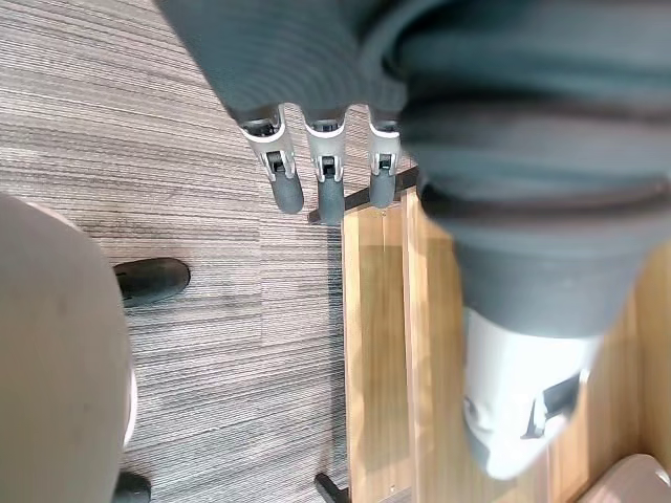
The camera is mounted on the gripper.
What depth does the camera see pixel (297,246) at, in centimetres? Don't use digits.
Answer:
sixty-three centimetres
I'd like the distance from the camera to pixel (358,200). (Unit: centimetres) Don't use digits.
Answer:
forty-nine centimetres
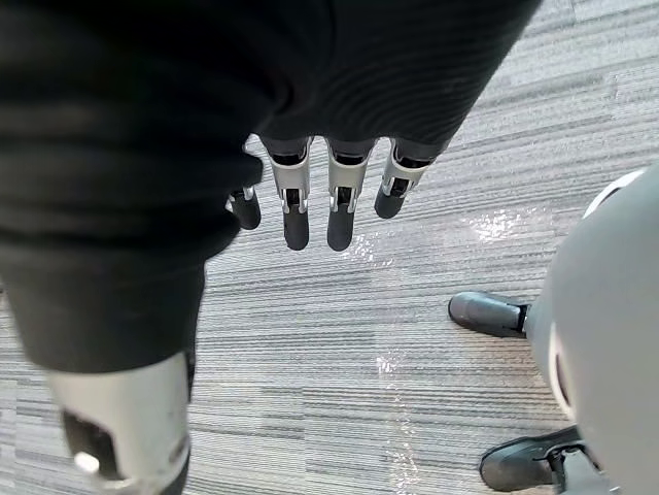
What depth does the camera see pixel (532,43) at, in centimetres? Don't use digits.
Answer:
fifty-four centimetres
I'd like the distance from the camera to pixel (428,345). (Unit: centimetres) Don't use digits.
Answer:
fifty-five centimetres
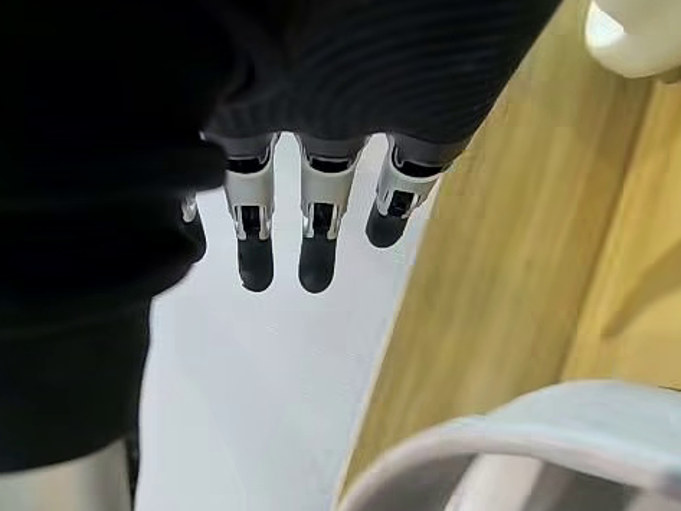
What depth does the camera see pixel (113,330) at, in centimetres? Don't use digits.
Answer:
five centimetres
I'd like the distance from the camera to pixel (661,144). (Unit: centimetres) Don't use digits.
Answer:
sixteen centimetres
